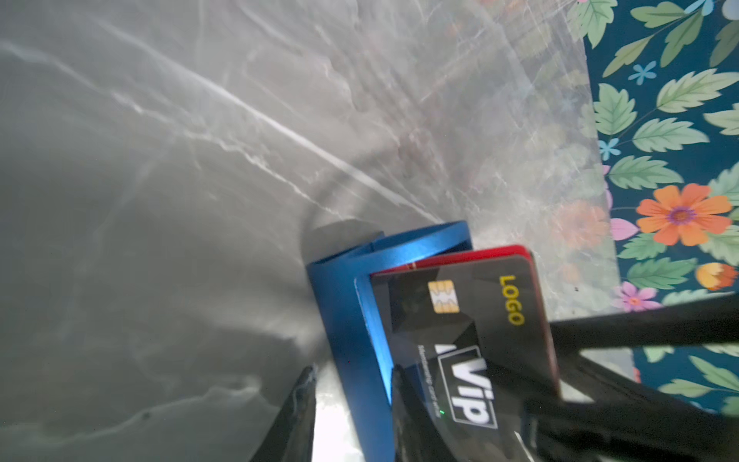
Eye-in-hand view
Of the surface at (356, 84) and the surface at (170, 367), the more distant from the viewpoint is the surface at (356, 84).
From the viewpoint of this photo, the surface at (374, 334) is 9.2 cm away.
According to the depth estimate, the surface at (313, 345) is 10.1 cm from the camera.
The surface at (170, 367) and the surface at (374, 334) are 6.3 cm apart.
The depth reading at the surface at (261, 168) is 9.4 cm.
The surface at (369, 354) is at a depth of 9.2 cm.
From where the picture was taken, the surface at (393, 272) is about 9.4 cm away.
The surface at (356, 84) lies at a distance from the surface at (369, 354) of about 11.1 cm.
